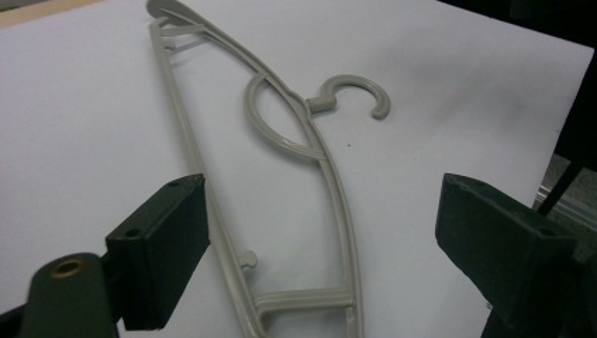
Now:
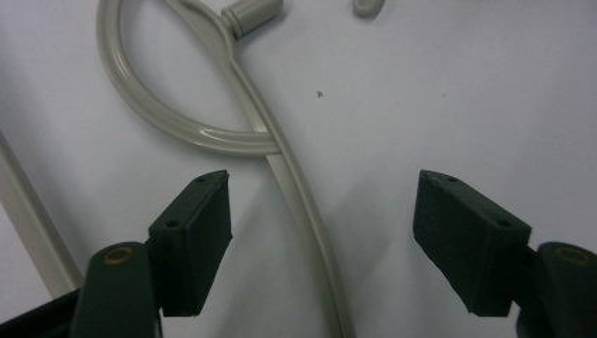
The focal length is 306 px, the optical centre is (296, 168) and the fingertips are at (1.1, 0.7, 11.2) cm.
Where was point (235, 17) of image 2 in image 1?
[313, 103]
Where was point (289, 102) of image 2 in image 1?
[333, 144]
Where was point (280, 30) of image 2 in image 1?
[332, 116]
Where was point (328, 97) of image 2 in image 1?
[354, 147]
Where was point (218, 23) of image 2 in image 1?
[304, 103]
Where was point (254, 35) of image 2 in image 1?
[319, 115]
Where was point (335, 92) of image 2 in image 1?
[358, 145]
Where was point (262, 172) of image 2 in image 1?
[314, 169]
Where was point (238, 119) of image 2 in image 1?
[305, 143]
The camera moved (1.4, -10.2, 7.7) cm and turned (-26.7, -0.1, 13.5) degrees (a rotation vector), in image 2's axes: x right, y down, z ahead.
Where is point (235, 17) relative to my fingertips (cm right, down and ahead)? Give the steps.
Same point in image 1: (313, 103)
Lens distortion: small
Without the rotation = (313, 103) rotated by (26.7, 0.1, -13.5) degrees = (278, -79)
Disparity in y = -79 - 17 = -96 px
Pixels from centre = -79 - 168 = -247 px
Depth = (focal length * move down - pixels from centre * move ahead) / disparity = (306 * (-10.2) - (-247) * 7.7) / (-96) = (-3121.2 - (-1901.9)) / (-96) = -1219.3 / (-96) = 12.7 cm
Right of the camera = (x - centre x) * depth / focal length = (235 - 296) * 12.7 / 306 = -2.5 cm
Down from the camera = (y - centre y) * depth / focal length = (17 - 168) * 12.7 / 306 = -6.3 cm
From the fingertips = (right, down, depth) - fingertips = (-2.5, -6.3, 12.7) - (1.1, 0.7, 11.2) = (-3.6, -7.0, 1.5) cm
Would the fingertips close on that exact spot? no
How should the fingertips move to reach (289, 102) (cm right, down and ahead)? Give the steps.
Same point in image 1: (333, 144)
Lens distortion: small
Without the rotation = (333, 144) rotated by (26.7, 0.1, -13.5) degrees = (313, -26)
Disparity in y = -26 - 102 = -128 px
Pixels from centre = -26 - 168 = -194 px
Depth = (focal length * move down - pixels from centre * move ahead) / disparity = (306 * (-10.2) - (-194) * 7.7) / (-128) = (-3121.2 - (-1493.8)) / (-128) = -1627.4 / (-128) = 12.7 cm
Right of the camera = (x - centre x) * depth / focal length = (289 - 296) * 12.7 / 306 = -0.3 cm
Down from the camera = (y - centre y) * depth / focal length = (102 - 168) * 12.7 / 306 = -2.7 cm
From the fingertips = (right, down, depth) - fingertips = (-0.3, -2.7, 12.7) - (1.1, 0.7, 11.2) = (-1.4, -3.4, 1.5) cm
Would the fingertips close on that exact spot? no
